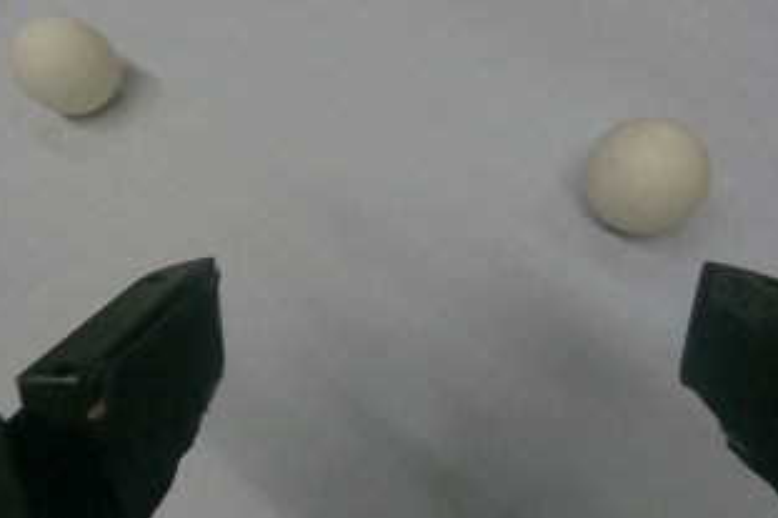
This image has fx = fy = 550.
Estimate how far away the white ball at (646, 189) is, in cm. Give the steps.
Actual size ≈ 3.7 cm
Edges: (646, 118), (646, 233)
Size in pixels = 233 - 118 = 115 px
Depth = focal length * actual size / size in pixels = 550 * 3.7 / 115 = 17.7 cm
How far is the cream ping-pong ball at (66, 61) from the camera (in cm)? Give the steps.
Actual size ≈ 3.8 cm
Edges: (66, 18), (66, 113)
Size in pixels = 113 - 18 = 95 px
Depth = focal length * actual size / size in pixels = 550 * 3.8 / 95 = 22.0 cm
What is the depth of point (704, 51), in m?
0.25
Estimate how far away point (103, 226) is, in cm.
21.3
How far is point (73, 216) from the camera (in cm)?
21.6
